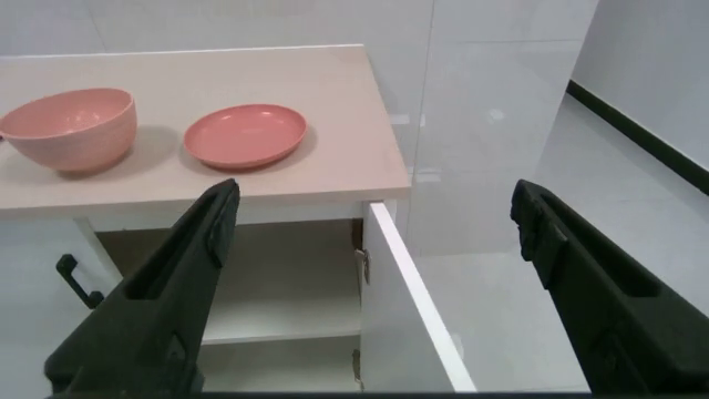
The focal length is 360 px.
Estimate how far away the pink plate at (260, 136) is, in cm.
50.2
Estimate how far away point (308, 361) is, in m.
0.90
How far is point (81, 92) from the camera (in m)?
0.50
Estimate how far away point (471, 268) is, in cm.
125.8
